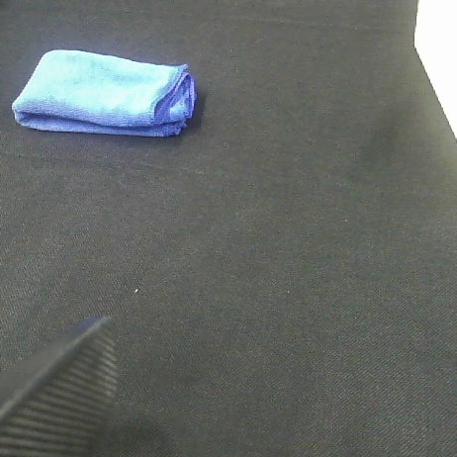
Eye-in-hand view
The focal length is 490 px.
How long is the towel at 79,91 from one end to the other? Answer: 16.5 cm
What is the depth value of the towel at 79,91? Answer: 49.4 cm
